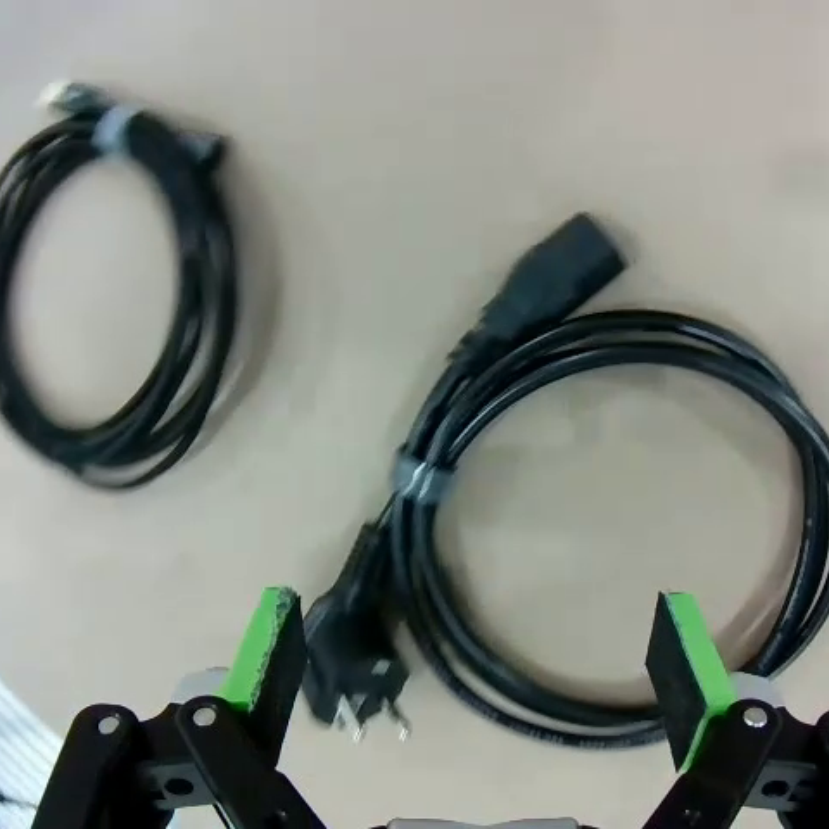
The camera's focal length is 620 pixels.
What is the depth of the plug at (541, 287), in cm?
19.0
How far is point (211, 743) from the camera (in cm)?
8.2
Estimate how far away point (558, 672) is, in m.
0.214
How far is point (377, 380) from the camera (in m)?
0.209
